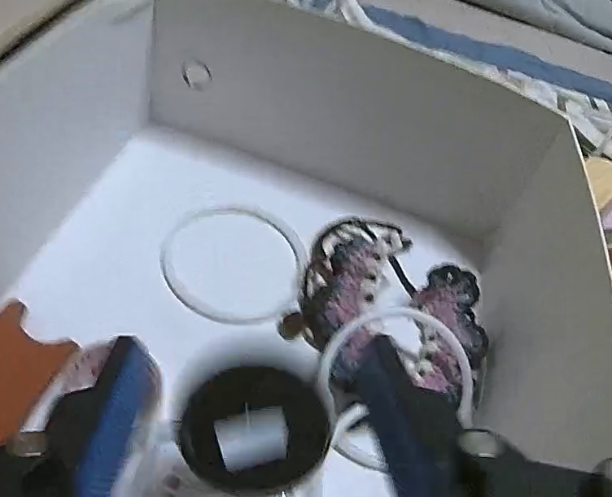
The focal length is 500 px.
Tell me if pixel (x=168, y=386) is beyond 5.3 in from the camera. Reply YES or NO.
YES.
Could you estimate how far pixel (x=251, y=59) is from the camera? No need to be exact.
The z-distance from the camera to pixel (x=251, y=59) is 11 in.
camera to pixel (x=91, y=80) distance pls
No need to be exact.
Pixel (x=91, y=80) sits 9 in from the camera.
